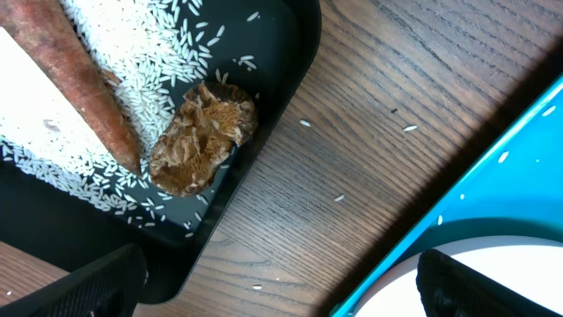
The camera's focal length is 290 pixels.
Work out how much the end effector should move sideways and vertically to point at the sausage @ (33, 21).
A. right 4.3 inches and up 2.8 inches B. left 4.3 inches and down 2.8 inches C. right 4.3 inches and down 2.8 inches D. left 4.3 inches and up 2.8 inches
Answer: D
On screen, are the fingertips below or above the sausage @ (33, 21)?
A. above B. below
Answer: B
